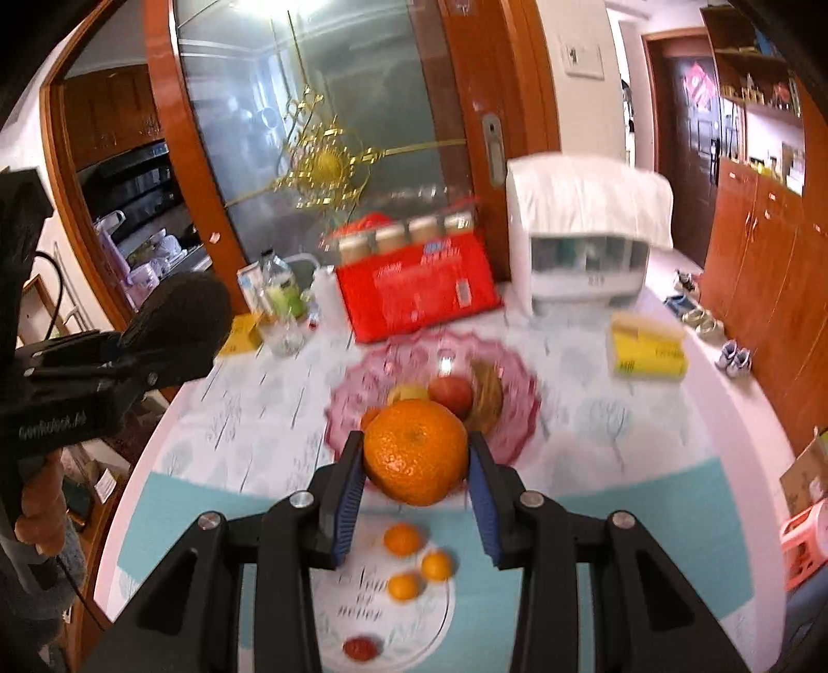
Is the orange at (415,449)'s width bigger than 2 centimeters? (yes/no)
yes
What's the distance from my viewpoint to the orange at (415,449) in centimeters? Tell me briefly.
That's 9.6 centimeters.
